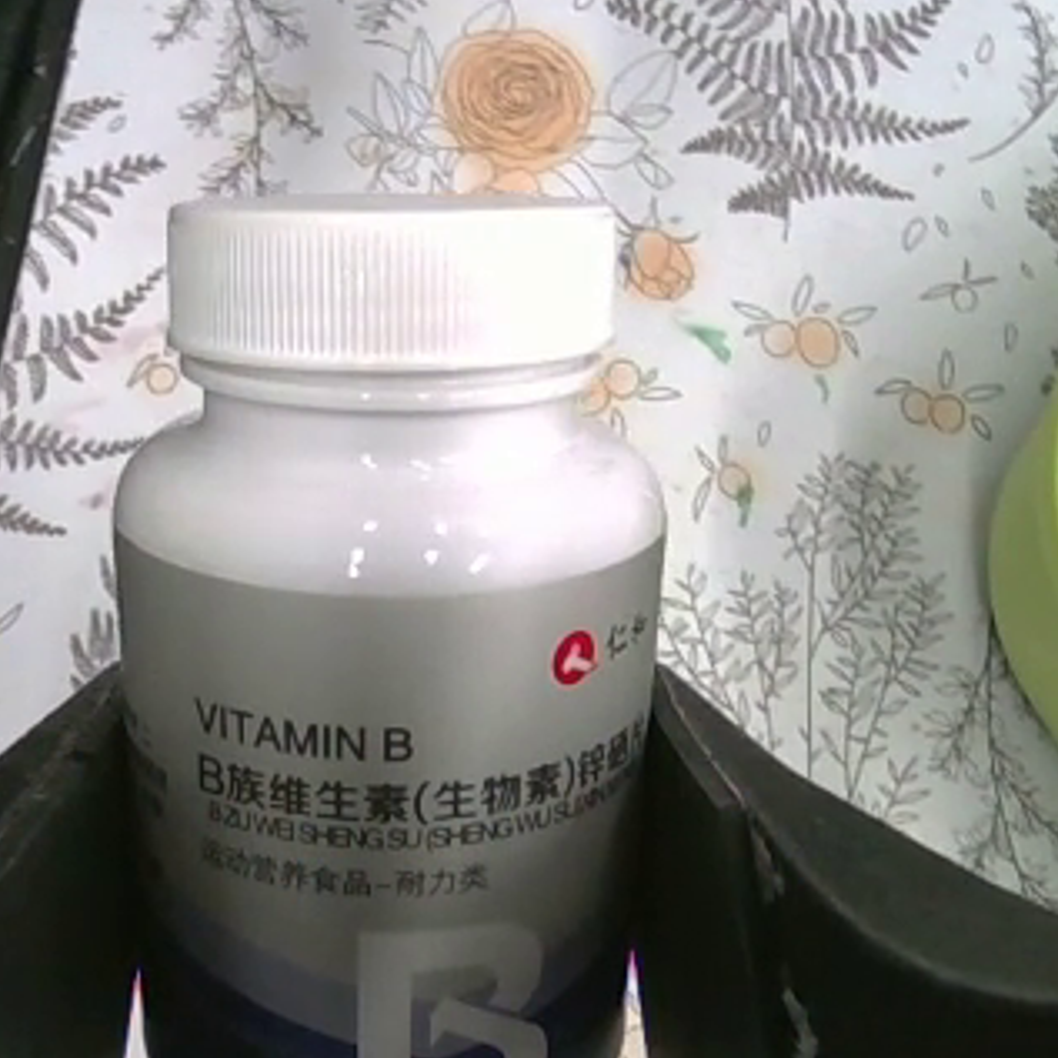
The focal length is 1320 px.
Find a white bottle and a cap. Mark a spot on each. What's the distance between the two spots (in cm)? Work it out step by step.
White bottle: at (392, 562), depth ≈ 10.0 cm
Cap: at (305, 285), depth ≈ 9.9 cm
Difference across the image ≈ 2.2 cm
Depth difference = 10.0 - 9.9 = 0.1 cm
Total distance = sqrt(difference across the image^2 + depth difference^2) = sqrt(2.2^2 + 0.1^2) = 2.2 cm
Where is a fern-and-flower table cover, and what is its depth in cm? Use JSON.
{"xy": [896, 28], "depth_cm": 34.8}
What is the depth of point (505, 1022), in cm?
11.3
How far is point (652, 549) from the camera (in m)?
0.113
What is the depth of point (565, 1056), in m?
0.118
